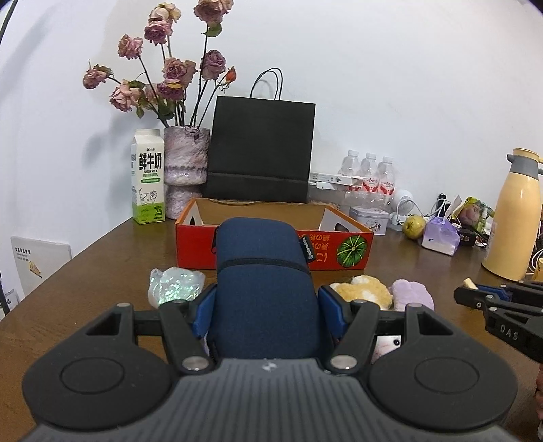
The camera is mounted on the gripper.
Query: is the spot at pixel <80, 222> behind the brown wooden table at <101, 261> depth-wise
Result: yes
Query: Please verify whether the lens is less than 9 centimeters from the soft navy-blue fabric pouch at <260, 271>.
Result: no
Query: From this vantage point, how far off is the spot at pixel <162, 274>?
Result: It's roughly 25.4 centimeters from the lens.
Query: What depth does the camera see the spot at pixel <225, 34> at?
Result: Its depth is about 61.0 centimeters.
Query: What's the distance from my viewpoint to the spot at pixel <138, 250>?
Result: It's roughly 43.3 centimeters from the lens.
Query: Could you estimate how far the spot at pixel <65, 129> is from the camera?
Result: I'd estimate 62.7 centimeters.
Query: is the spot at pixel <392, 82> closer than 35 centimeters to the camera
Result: no
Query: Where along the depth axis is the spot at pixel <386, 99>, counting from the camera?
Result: 70.7 centimeters or so.
